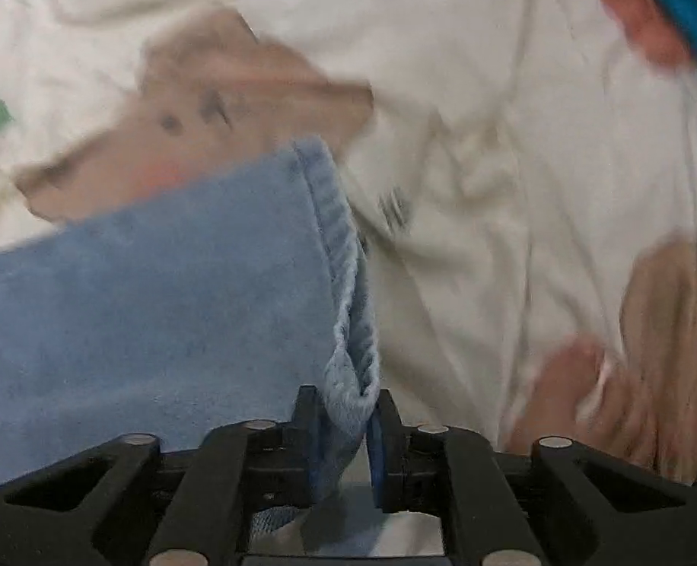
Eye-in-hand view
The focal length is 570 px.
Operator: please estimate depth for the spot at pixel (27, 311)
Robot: 28.8 centimeters.
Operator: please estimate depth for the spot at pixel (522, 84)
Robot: 32.8 centimeters.
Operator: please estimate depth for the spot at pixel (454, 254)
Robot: 30.9 centimeters.
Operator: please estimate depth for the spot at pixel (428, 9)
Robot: 33.8 centimeters.
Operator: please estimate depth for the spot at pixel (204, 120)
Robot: 33.4 centimeters.
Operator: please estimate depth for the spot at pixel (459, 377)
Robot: 29.8 centimeters.
